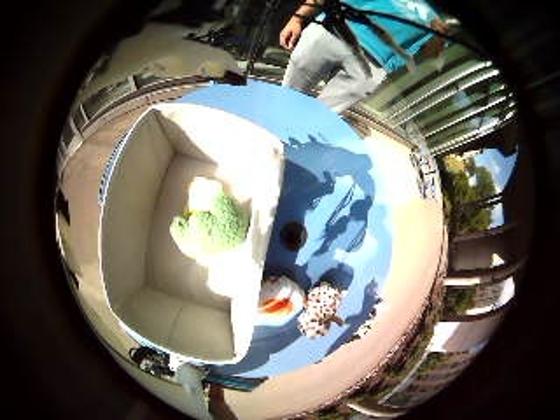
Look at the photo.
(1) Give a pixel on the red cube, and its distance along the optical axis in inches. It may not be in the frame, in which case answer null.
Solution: null
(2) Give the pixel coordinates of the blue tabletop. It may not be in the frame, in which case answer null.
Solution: [336, 132]
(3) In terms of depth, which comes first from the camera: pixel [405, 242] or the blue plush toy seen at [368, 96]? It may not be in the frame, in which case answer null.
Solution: null
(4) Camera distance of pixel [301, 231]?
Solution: 12.9 inches
